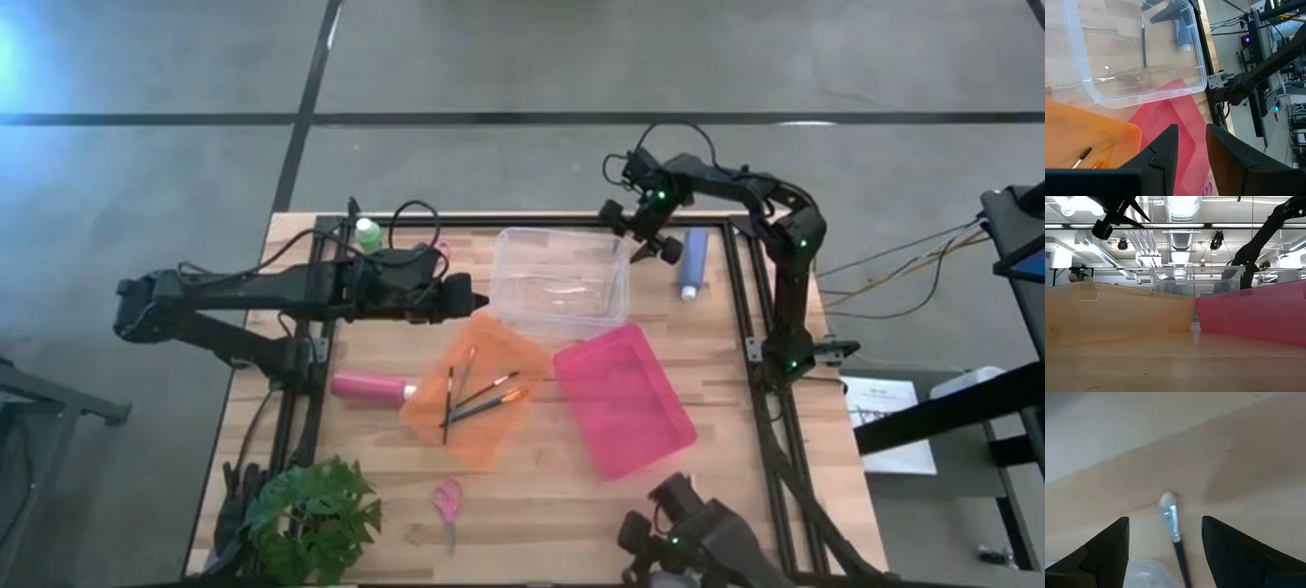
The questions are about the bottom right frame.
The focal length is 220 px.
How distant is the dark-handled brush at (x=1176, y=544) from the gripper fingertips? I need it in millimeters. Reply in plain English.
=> Straight-line range from the fingertips to the dark-handled brush at (x=1176, y=544): 42 mm.
